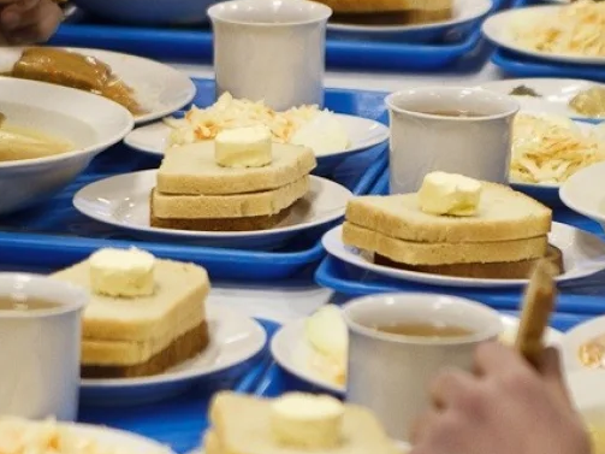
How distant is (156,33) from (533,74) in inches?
24.2

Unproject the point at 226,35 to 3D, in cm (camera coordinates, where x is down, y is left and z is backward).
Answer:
(-27, 11, -269)

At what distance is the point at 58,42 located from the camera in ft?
10.2

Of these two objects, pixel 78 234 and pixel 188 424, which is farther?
pixel 78 234

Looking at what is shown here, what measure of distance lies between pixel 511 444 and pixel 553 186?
1.01m

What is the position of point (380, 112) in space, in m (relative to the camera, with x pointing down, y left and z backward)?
(-0.16, -0.11, -2.76)

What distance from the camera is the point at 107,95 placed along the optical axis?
8.80 feet

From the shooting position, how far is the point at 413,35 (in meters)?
3.12

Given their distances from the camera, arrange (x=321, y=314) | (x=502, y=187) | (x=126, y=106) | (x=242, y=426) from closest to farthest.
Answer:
(x=242, y=426)
(x=321, y=314)
(x=502, y=187)
(x=126, y=106)

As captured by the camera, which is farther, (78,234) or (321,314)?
(78,234)

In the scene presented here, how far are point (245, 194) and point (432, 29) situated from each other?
3.25 feet

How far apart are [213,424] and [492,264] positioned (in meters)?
0.58

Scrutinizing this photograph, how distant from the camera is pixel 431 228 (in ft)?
6.81

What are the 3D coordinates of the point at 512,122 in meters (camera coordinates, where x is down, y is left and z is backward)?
(-0.13, -0.26, -2.40)

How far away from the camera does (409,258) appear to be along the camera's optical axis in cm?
208

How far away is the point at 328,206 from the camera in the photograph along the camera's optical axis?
231 cm

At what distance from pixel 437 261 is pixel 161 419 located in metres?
0.43

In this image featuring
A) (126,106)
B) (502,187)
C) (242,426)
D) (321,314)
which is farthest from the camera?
(126,106)

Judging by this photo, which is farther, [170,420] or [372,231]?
[372,231]

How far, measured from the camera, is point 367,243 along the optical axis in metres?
2.10

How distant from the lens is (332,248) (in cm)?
213

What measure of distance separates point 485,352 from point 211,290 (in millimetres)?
663

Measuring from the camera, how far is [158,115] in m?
2.66
